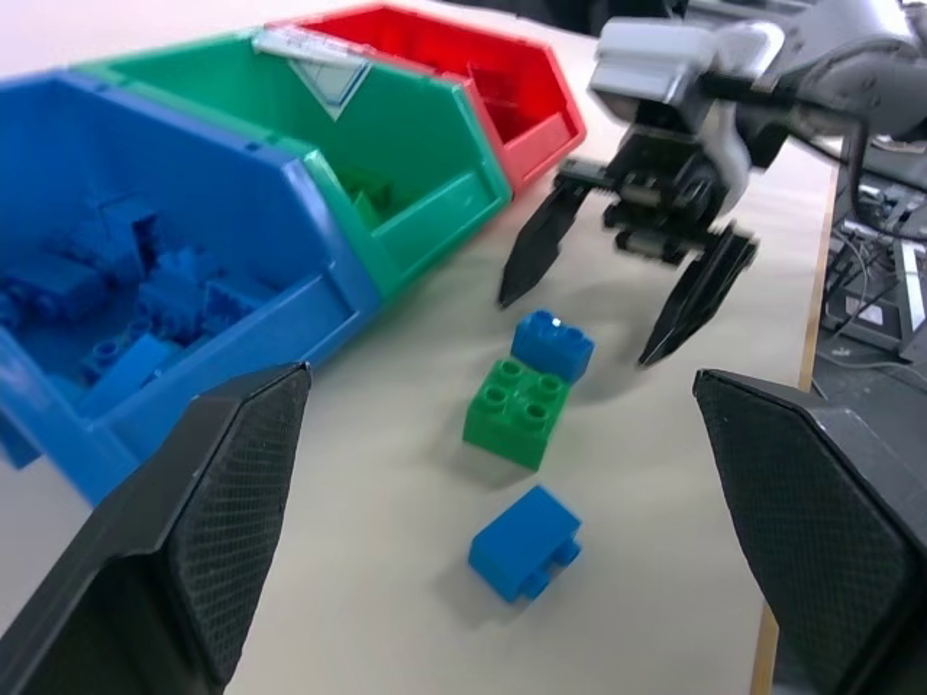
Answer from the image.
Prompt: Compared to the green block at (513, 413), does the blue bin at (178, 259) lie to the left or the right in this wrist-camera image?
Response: left

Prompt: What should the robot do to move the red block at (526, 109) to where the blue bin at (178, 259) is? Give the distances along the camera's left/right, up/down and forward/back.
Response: 16.7 cm to the left, 13.0 cm down, 15.2 cm back

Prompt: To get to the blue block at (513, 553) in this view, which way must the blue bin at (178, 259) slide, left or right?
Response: right

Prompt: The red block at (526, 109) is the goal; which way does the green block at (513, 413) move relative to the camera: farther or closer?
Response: farther

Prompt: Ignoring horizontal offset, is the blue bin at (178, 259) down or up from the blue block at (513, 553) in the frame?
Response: up

